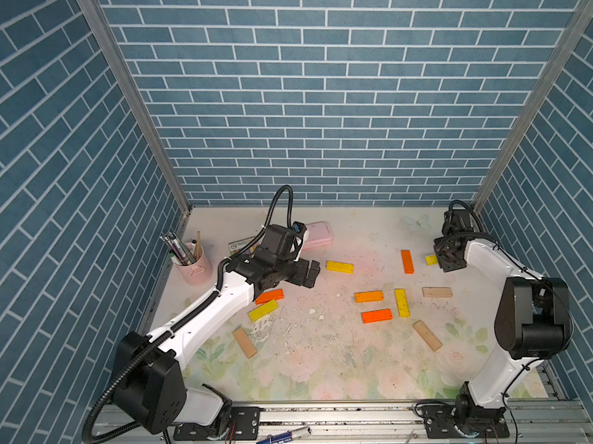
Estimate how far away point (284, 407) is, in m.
0.78
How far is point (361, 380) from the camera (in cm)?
82.5
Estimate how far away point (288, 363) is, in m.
0.85
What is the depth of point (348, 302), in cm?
96.8
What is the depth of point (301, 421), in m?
0.77
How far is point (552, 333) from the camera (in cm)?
50.1
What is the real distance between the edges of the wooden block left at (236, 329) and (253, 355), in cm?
9.4
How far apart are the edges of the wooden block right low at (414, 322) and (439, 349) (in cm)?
9.8
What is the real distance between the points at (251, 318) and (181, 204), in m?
0.60
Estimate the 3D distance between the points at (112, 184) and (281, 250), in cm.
54.3
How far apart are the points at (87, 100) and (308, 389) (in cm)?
91.2
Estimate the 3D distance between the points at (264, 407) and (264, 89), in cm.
88.6
